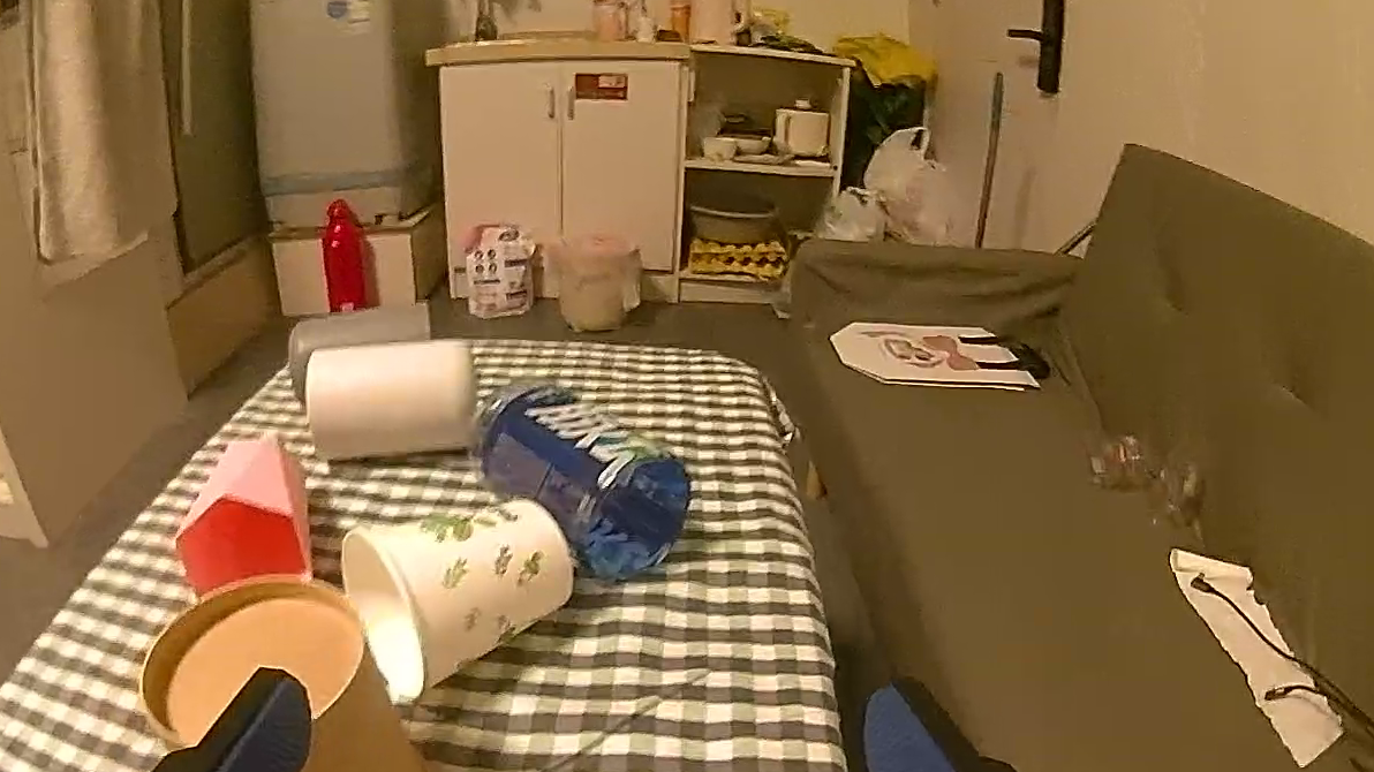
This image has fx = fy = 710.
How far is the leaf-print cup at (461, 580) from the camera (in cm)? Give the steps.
Physical size ≈ 5.7 cm
Endpoints: (434, 515), (491, 649)
Size in pixels = √((491 - 434)² + (649 - 515)²) = 146 px
Depth = focal length · physical size / size in pixels = 710 · 5.7 / 146 = 27.7 cm
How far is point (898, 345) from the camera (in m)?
1.076
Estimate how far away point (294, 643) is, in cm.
19.9
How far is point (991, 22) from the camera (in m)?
1.365
